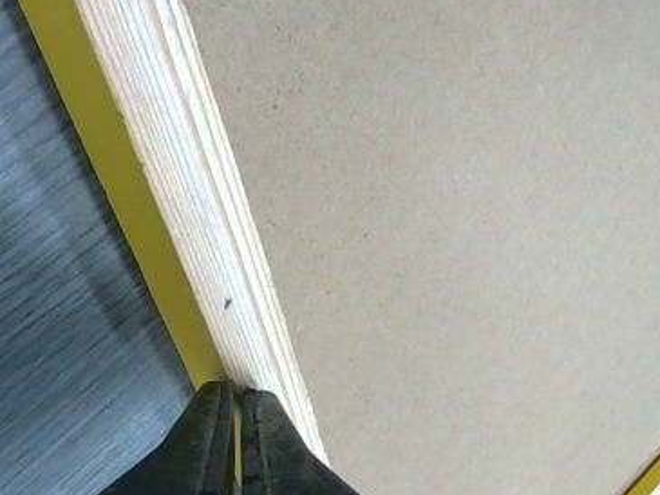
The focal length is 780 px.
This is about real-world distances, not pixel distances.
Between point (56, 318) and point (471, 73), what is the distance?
103 mm

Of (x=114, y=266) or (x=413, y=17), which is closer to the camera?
(x=114, y=266)

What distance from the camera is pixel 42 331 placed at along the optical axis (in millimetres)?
131

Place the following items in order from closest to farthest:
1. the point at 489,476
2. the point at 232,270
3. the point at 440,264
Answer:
the point at 232,270 → the point at 440,264 → the point at 489,476

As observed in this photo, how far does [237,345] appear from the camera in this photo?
139 millimetres

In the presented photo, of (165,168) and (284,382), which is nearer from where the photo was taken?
(165,168)

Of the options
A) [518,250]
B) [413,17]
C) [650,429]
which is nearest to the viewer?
[413,17]

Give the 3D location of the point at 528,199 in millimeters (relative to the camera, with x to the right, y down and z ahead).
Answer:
(51, -12, 214)

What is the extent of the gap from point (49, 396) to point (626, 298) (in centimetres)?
21.0

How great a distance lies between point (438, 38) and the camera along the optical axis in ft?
0.545

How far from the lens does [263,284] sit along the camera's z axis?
0.138 meters

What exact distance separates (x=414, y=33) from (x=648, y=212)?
13.8 cm

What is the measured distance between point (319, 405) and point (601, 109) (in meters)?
0.111

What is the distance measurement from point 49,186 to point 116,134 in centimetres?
1.8

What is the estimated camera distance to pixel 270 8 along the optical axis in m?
0.134

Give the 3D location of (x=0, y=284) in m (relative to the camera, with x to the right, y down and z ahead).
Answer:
(-0.054, 0.006, 0.123)

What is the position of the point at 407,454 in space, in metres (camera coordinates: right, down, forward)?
(0.022, 0.059, 0.222)

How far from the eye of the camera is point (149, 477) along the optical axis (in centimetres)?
9.0

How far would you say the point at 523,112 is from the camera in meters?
0.197

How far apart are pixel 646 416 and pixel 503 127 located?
208mm

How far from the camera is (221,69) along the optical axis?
13.2 centimetres

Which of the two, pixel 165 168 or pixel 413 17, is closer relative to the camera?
pixel 165 168

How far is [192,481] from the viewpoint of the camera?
9.0 centimetres
